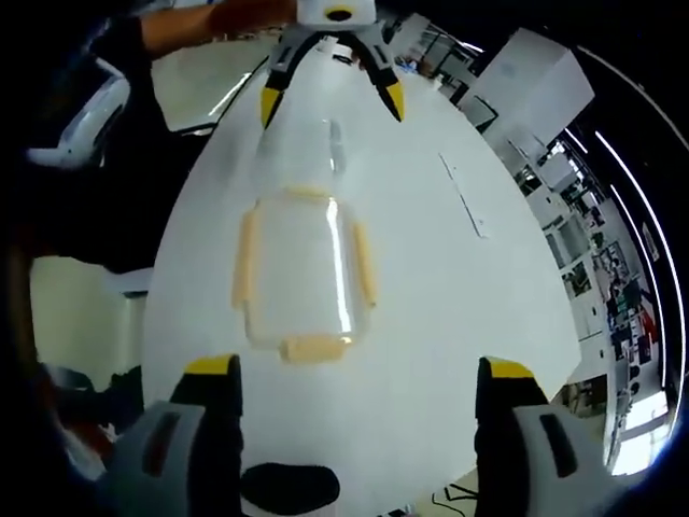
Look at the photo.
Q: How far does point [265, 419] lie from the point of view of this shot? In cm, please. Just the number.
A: 17.2
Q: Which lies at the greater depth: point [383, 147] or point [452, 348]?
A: point [383, 147]
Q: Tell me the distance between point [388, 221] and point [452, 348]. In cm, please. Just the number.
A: 22.1
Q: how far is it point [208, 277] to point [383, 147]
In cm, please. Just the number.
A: 44.8
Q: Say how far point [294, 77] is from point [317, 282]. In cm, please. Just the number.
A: 71.1
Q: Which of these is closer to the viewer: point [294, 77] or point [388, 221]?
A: point [388, 221]
